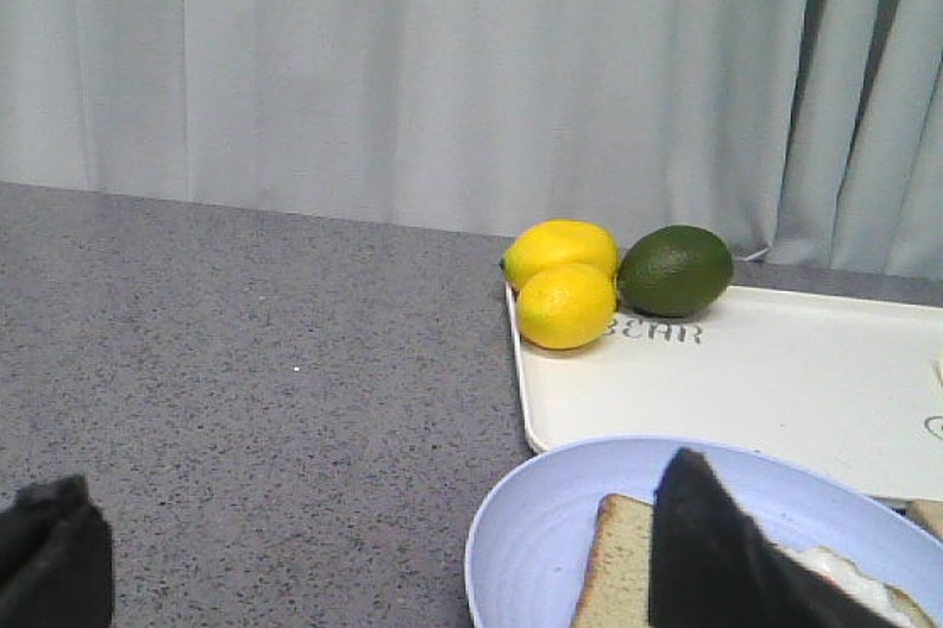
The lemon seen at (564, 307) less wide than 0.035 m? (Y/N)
N.
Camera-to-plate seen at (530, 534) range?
0.384 m.
